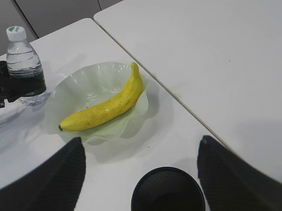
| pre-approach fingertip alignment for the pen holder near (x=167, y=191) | right: 4.3 centimeters, down: 18.9 centimeters |
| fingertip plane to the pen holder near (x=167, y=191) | 13.6 centimeters |
